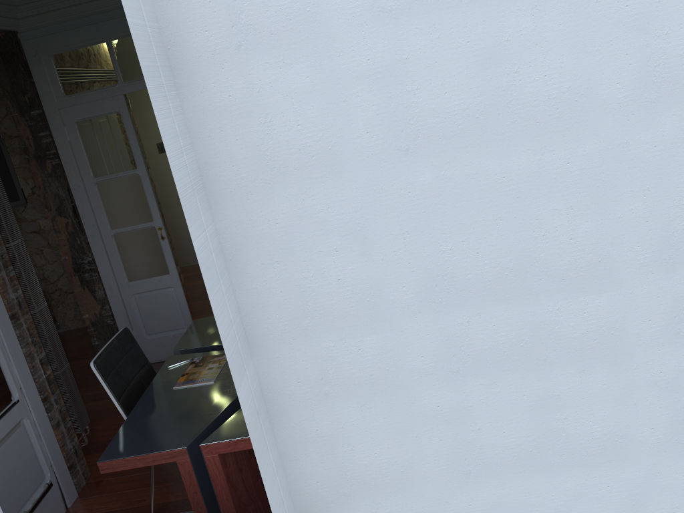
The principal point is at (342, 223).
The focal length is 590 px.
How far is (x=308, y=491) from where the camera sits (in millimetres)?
1860

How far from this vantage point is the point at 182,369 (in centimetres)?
318

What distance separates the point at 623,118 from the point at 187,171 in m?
1.13

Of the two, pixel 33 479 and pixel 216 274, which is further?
pixel 33 479

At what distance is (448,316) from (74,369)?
4576mm

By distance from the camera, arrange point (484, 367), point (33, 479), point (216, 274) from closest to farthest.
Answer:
point (216, 274) → point (484, 367) → point (33, 479)

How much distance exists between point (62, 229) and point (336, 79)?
3.92 meters

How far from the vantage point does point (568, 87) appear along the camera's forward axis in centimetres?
151

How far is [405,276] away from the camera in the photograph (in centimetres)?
166

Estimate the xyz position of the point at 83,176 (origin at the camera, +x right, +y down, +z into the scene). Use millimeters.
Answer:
(-2012, -363, 4597)

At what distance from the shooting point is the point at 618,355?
5.57 ft

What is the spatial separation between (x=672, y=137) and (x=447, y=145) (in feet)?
1.90

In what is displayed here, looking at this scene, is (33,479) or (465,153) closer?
(465,153)

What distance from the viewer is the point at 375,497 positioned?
1.86 m

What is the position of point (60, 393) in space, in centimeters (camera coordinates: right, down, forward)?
(-164, 99, 345)

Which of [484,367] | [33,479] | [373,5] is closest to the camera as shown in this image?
[373,5]

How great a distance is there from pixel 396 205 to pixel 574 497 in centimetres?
108

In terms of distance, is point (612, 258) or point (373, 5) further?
point (612, 258)

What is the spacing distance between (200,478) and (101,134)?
295 cm

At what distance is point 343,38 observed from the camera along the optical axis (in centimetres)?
150

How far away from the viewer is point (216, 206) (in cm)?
163

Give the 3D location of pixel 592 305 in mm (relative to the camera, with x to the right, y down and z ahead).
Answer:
(702, 231, 1660)

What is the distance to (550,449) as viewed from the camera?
5.86 ft
